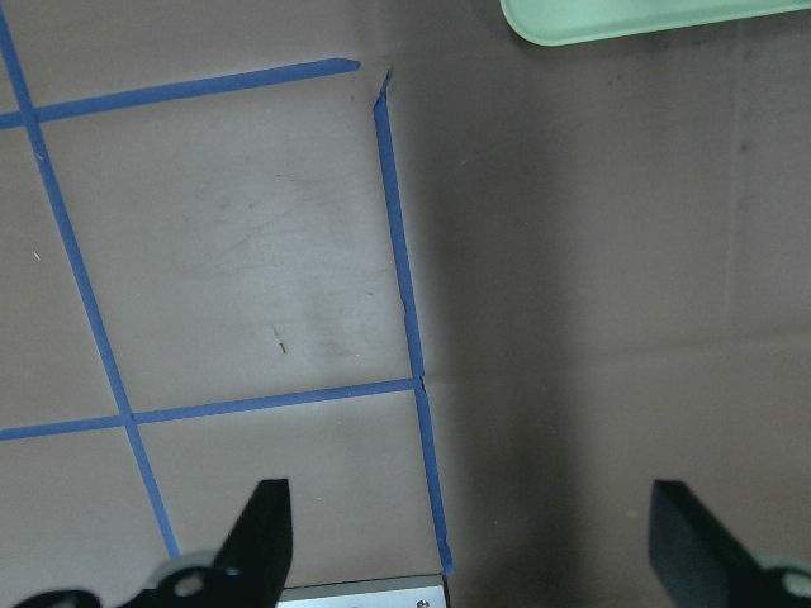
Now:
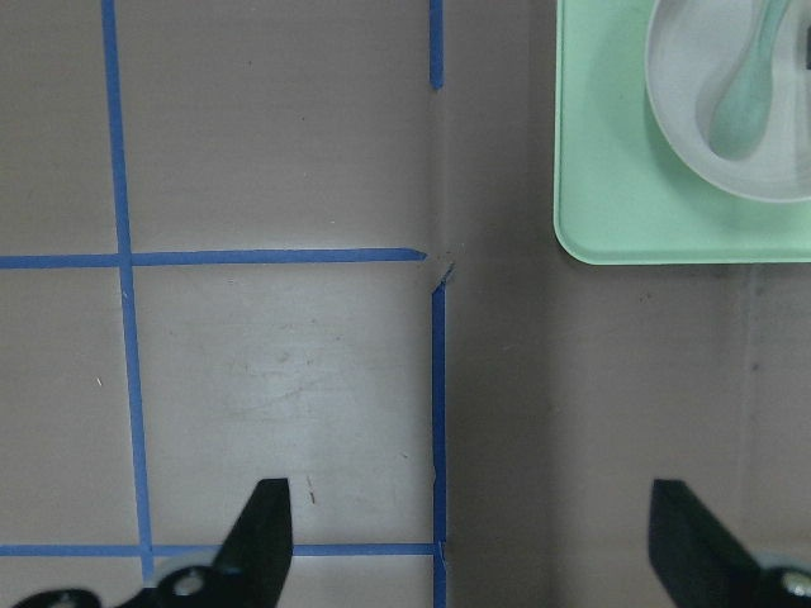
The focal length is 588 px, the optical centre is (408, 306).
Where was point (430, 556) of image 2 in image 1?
[411, 391]
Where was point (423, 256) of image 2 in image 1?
[357, 65]
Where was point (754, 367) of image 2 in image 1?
[743, 147]
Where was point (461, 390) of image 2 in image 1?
[421, 215]
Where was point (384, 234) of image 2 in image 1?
[308, 45]
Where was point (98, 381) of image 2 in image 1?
[36, 256]
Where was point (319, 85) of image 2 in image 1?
out of view
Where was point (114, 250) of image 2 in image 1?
[14, 107]
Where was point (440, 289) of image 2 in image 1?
[381, 102]
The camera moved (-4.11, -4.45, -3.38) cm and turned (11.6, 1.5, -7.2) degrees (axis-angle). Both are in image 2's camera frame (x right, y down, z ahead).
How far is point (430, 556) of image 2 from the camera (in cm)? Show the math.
In image 1: (411, 391)
Lens distortion: small
With the camera's turn undone = (411, 391) rotated by (-11.6, -1.5, 7.2) degrees = (376, 516)
Disparity in x = 376 - 430 = -54 px
Pixels from centre = 376 - 408 = -32 px
Depth = (focal length * move right - pixels from centre * move ahead) / disparity = (588 * (-4.11) - (-32) * (-3.38)) / (-54) = (-2416.68 - 108.16) / (-54) = -2524.84 / (-54) = 46.8 cm
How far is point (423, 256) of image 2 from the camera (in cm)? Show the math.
In image 1: (357, 65)
Lens distortion: small
With the camera's turn undone = (357, 65) rotated by (-11.6, -1.5, 7.2) degrees = (367, 189)
Disparity in y = 189 - 256 = -67 px
Pixels from centre = 189 - 306 = -117 px
Depth = (focal length * move down - pixels from centre * move ahead) / disparity = (588 * (-4.45) - (-117) * (-3.38)) / (-67) = (-2616.6 - 395.46) / (-67) = -3012.06 / (-67) = 45.0 cm
